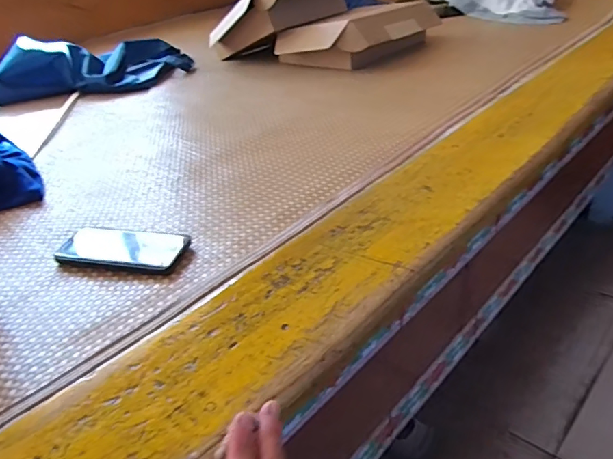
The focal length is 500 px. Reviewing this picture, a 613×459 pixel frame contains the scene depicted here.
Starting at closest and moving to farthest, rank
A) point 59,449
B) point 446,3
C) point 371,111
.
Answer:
1. point 59,449
2. point 371,111
3. point 446,3

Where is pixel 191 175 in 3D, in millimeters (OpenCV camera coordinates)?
(-190, -89, 803)

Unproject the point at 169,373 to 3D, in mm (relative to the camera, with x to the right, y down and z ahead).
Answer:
(-114, 118, 407)

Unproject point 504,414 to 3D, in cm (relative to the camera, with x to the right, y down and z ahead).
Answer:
(41.6, 39.6, 119.0)

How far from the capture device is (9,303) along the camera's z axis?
1.736ft

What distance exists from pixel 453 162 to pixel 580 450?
2.475 feet

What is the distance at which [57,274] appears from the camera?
57.7 cm

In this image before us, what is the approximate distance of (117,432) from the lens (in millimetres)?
360

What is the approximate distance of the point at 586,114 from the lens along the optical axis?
2.854 feet

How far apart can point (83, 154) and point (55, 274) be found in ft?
1.367

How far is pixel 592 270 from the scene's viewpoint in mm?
1608

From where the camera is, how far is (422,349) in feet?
2.272

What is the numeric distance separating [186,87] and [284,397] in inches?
42.03

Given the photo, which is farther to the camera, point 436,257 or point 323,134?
point 323,134

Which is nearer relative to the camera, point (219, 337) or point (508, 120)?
point (219, 337)

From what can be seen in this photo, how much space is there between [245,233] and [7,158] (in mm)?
466

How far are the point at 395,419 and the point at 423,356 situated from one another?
0.088 m

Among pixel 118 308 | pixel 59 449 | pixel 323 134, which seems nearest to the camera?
pixel 59 449

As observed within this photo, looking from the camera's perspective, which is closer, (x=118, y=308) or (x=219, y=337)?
(x=219, y=337)

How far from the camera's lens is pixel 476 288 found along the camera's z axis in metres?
0.773

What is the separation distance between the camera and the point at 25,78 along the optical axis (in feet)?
4.029

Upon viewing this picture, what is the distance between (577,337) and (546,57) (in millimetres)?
692

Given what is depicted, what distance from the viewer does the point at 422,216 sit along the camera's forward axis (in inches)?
23.87
